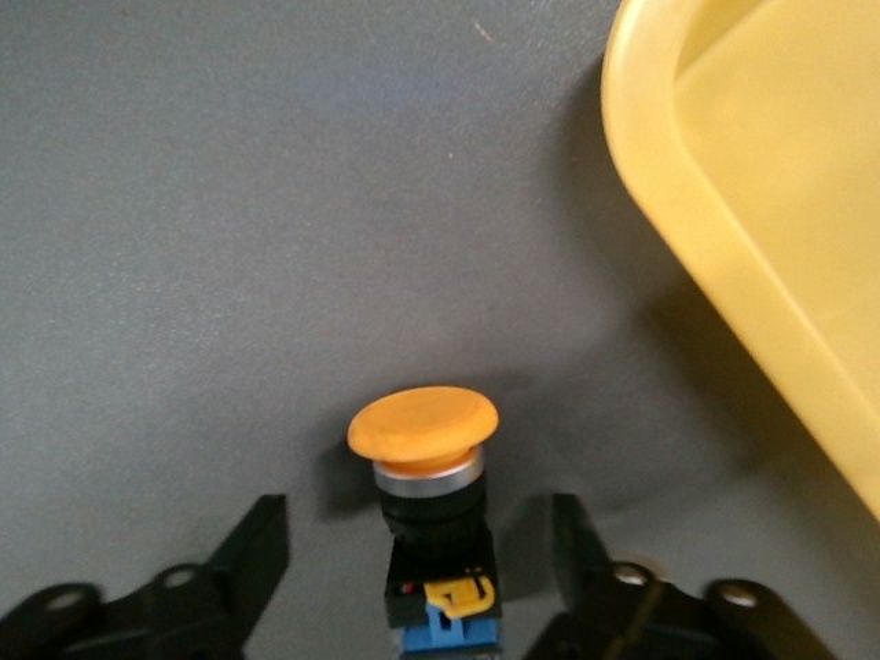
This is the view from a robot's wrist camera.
**Question:** Could you tell me the width of the yellow-capped button at pixel (422, 429)?
A. 69 millimeters
B. 37 millimeters
**Answer:** B

**Question:** Please report the distance between the lens and the yellow-capped button at pixel (422, 429).
A. 129 millimeters
B. 61 millimeters
C. 29 millimeters
**Answer:** A

